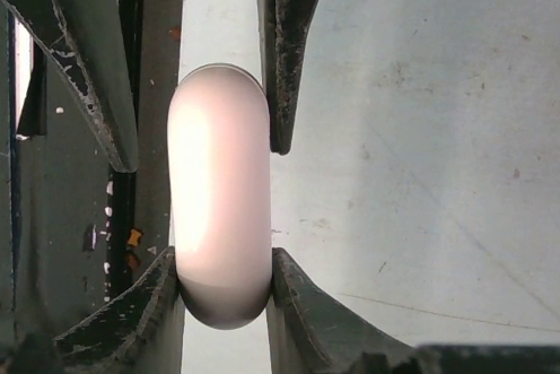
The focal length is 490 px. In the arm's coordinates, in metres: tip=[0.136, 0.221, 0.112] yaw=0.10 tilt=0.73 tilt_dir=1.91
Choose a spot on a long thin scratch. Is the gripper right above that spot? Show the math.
Long thin scratch: pixel (491, 322)
Where the gripper would land: (225, 256)
Error right in the image ~ 0.112 m
Error up in the image ~ -0.060 m
Image right, in the arm's axes = (cos(yaw), sin(yaw)) = (cos(0.10), sin(0.10)) = (0.995, 0.100)
Image up, in the arm's axes = (-sin(yaw), cos(yaw)) = (-0.100, 0.995)
Move = error right * image right + error up * image up = 0.112 * (0.995, 0.100) + (-0.060) * (-0.100, 0.995) = (0.117, -0.048) m
New position = tip + move = (0.136, 0.221) + (0.117, -0.048) = (0.253, 0.173) m
Length of the move = sqrt(0.117**2 + (-0.048)**2) = 0.126 m
Lined up (within 0.02 m)? 0.126 >= 0.02, so no
